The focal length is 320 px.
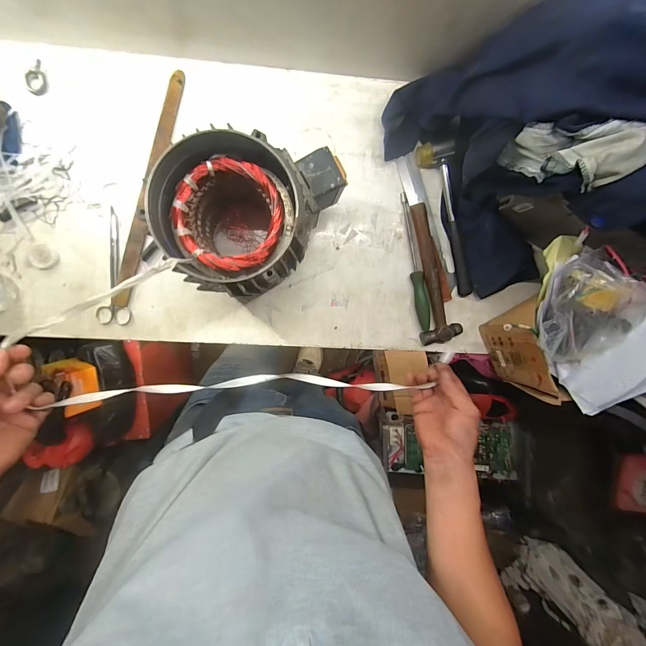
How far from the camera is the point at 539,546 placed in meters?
1.337

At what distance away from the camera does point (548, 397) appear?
1.634 ft

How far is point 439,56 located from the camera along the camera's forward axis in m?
0.468

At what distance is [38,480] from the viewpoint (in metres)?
0.909

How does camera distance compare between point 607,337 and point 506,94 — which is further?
point 607,337

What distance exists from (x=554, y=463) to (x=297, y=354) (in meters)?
1.308

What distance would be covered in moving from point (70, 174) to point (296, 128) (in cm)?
38.1

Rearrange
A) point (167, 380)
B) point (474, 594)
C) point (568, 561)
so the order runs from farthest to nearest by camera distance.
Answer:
point (568, 561) > point (167, 380) > point (474, 594)

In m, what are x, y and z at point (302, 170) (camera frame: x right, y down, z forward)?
(-0.027, -0.197, 0.401)

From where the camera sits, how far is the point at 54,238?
20.01 inches

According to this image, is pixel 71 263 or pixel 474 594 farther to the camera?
pixel 71 263

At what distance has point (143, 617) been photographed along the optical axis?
8.68 inches

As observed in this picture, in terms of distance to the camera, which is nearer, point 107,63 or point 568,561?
point 107,63

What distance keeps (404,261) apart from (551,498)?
163.3 cm

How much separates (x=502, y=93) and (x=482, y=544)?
53.6cm

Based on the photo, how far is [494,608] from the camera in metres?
0.357

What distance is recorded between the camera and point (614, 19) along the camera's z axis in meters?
0.288

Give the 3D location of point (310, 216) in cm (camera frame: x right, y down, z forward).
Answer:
(-1.6, -13.8, 40.1)

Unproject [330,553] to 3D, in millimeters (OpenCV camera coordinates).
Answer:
(6, 191, 269)

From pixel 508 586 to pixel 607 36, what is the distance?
185.5 cm

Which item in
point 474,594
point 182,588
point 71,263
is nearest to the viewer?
point 182,588

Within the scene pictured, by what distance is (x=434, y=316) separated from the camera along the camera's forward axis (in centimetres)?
56.8

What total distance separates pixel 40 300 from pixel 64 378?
0.994 feet
